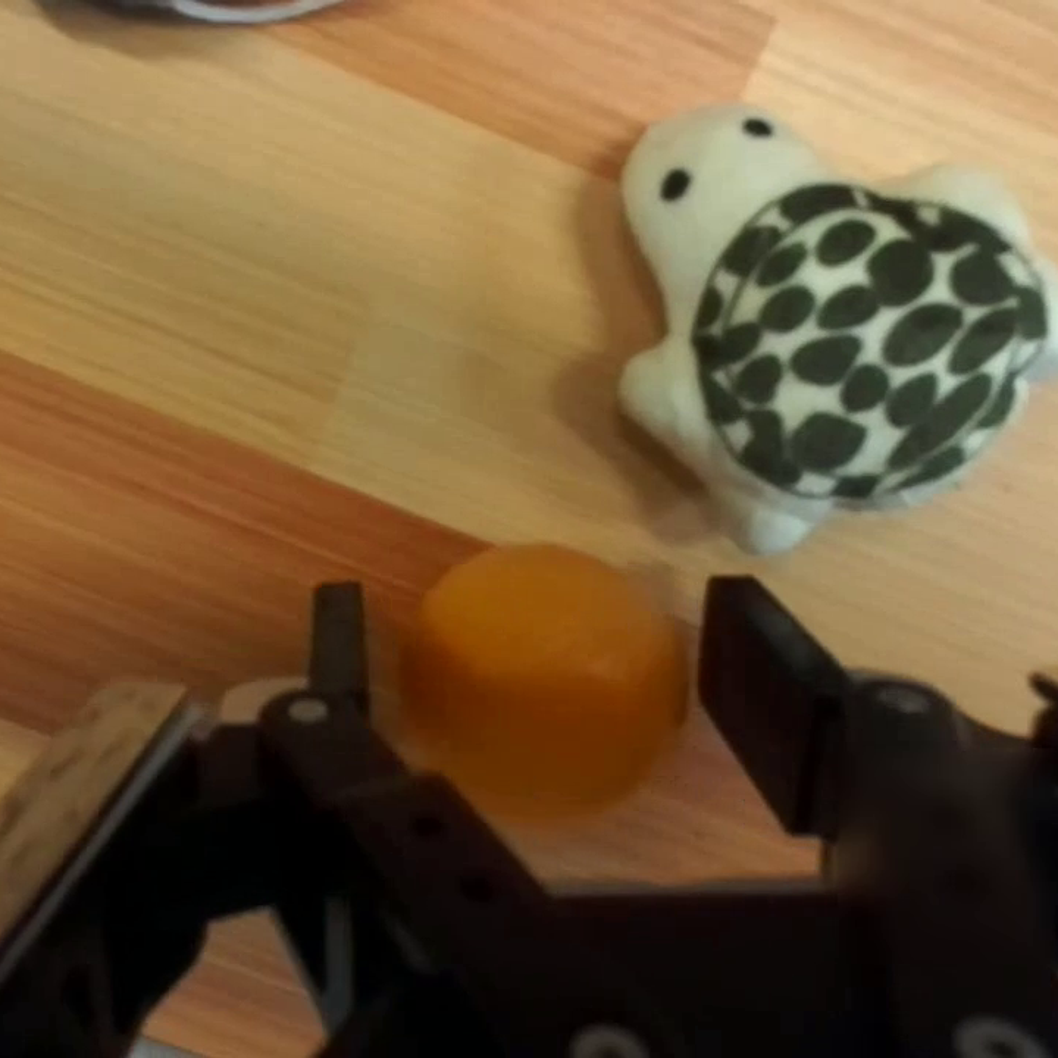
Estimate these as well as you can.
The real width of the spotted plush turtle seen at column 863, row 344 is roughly seven centimetres.
